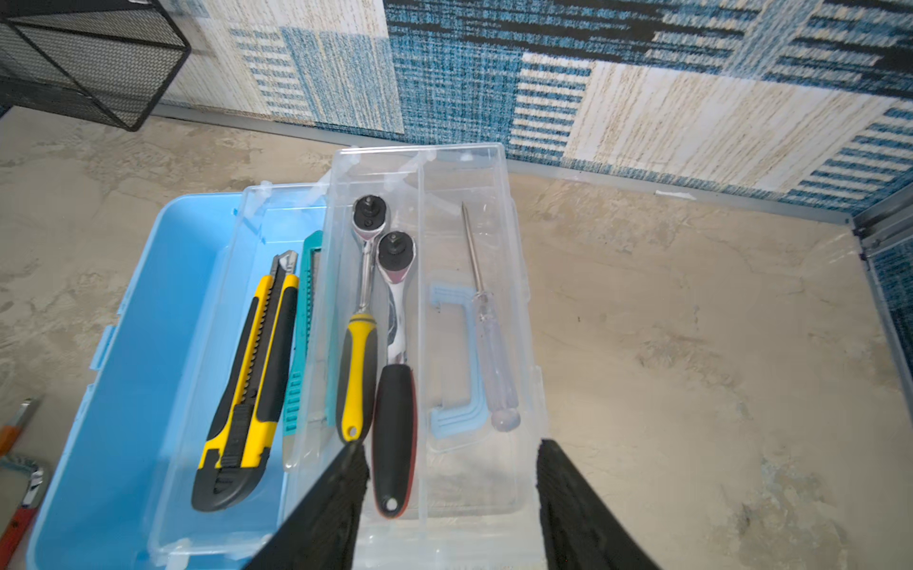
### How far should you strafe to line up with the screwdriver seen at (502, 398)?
Right 2.9cm.

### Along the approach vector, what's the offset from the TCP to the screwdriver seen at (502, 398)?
6.8cm.

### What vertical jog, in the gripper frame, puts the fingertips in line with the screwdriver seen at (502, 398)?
Down 4.5cm.

